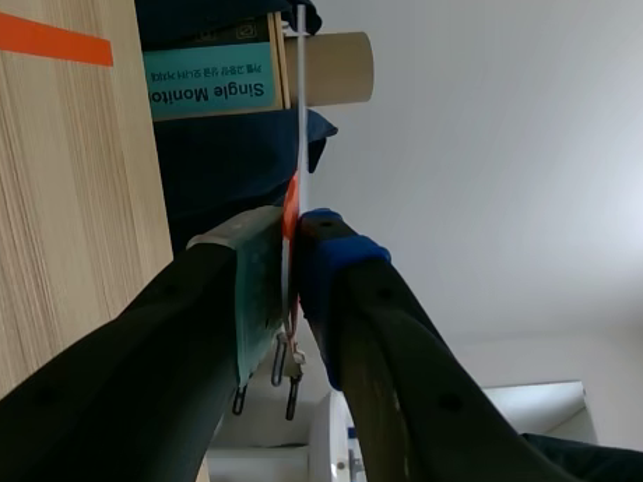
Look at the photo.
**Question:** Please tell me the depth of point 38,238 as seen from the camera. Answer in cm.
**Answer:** 31.2

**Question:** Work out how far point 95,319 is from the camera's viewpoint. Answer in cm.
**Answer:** 36.8

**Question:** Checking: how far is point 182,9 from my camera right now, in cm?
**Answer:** 50.3

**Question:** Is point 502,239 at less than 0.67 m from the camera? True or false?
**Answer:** False

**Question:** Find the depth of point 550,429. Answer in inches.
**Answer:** 101.9

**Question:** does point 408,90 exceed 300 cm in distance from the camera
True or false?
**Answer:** False

